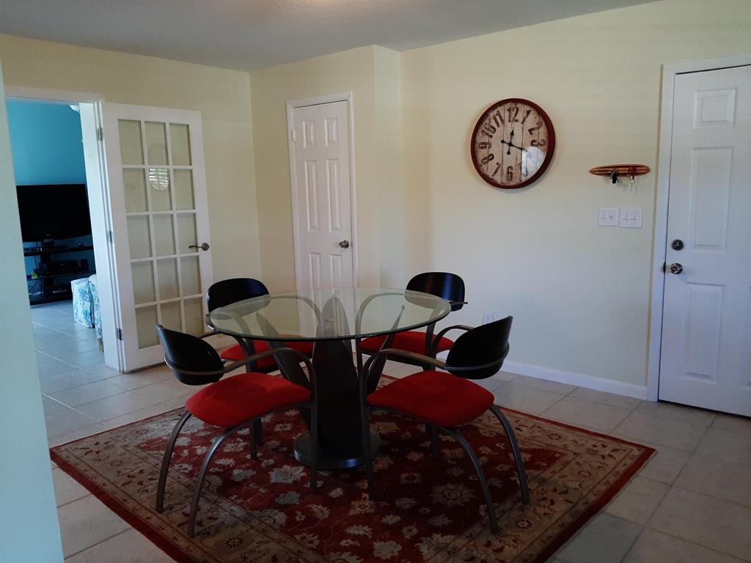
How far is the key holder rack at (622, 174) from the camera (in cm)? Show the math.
Edge pixels: (588, 171), (650, 171)
Physical span ≈ 37.5 cm
Span in pixels = 650 − 588 = 62 px
Focal length ≈ 560 px
Distance from the camera = focal length × physical span / span in pixels = 560 × 37.5 / 62 = 338.7 cm
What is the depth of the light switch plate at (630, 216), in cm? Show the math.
Edge pixels: (619, 218), (642, 218)
Physical span ≈ 14.2 cm
Span in pixels = 642 − 619 = 23 px
Distance from the camera = focal length × physical span / span in pixels = 560 × 14.2 / 23 = 345.7 cm
